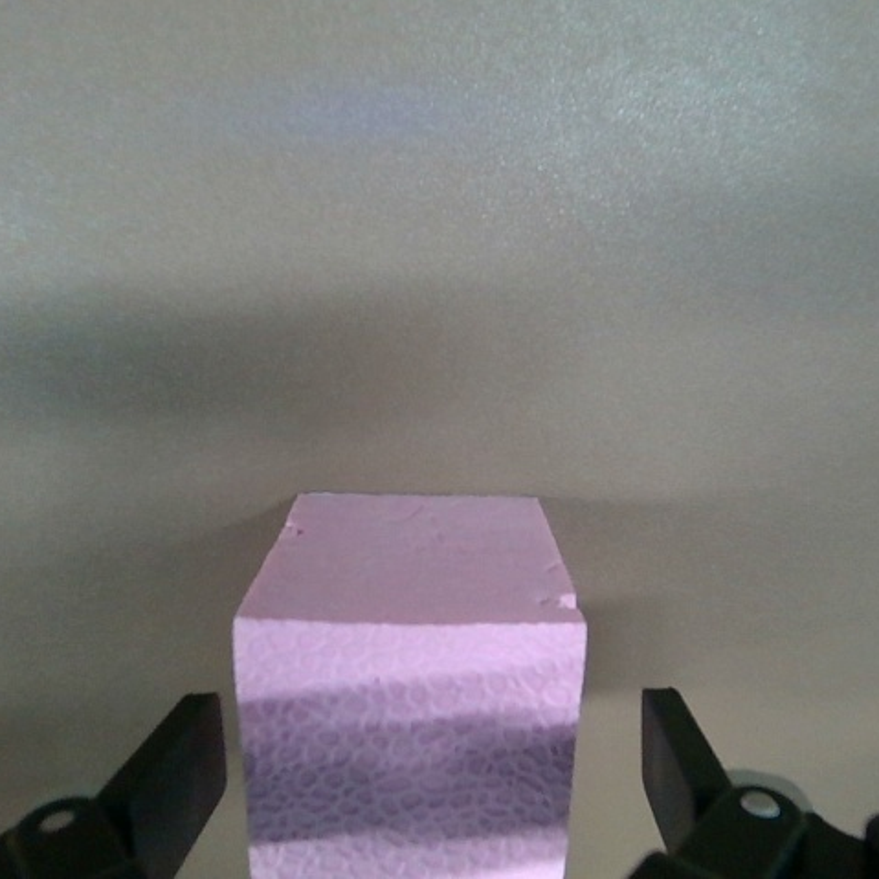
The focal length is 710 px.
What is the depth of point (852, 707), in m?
0.207
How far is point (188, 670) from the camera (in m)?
0.188
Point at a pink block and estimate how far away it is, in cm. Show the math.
Pixel: (410, 635)
Edge pixels: (237, 686), (580, 686)
Span in pixels = 580 - 237 = 343 px
Real span ≈ 5.9 cm
Distance = focal length × real span / span in pixels = 710 × 5.9 / 343 = 12.2 cm
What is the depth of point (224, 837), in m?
0.204
